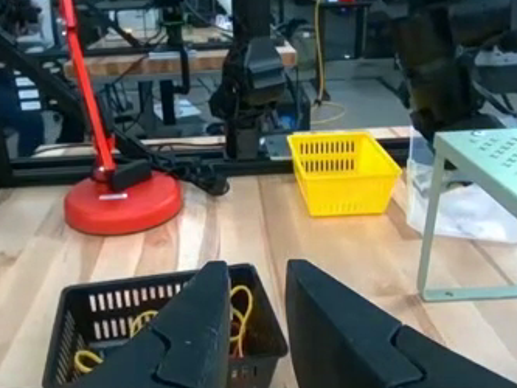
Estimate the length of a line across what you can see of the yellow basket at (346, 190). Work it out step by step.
True size ≈ 11.9 cm
Edges: (295, 176), (401, 170)
Size in pixels = √((401 − 295)² + (176 − 170)²) = 106 px
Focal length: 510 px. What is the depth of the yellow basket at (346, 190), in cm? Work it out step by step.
Depth = focal length × true size / size in pixels = 510 × 11.9 / 106 = 57.3 cm
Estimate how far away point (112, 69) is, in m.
1.608
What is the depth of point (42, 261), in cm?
54.2
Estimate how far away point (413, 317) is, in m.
0.430
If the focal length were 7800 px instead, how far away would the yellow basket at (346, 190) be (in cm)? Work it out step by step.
Depth = focal length × true size / size in pixels = 7800 × 11.9 / 106 = 875.7 cm
